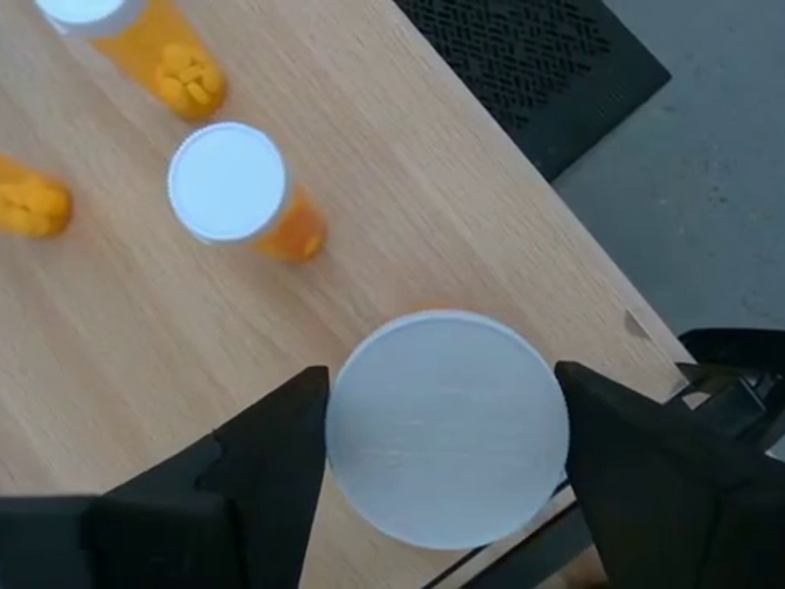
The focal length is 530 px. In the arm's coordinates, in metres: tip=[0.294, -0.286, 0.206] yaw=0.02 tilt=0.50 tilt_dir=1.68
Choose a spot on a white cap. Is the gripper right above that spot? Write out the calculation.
White cap: pixel (447, 422)
Going straight down, the gripper lands at: (442, 386)
Offset right in the picture ≈ 0.000 m
Offset up in the picture ≈ -0.006 m
Picture right, in the arm's axes = (cos(yaw), sin(yaw)) = (cos(0.02), sin(0.02)) = (1.000, 0.020)
Picture up, in the arm's axes = (-sin(yaw), cos(yaw)) = (-0.020, 1.000)
Move = offset right · picture right + offset up · picture up = 0.000 · (1.000, 0.020) + (-0.006) · (-0.020, 1.000) = (0.000, -0.006) m
Goal = tip + move = (0.294, -0.286) + (0.000, -0.006) = (0.294, -0.292) m
Length of the move = √(0.000² + (-0.006)²) = 0.006 m
Lined up (within 0.02 m)? 0.006 < 0.02, so yes
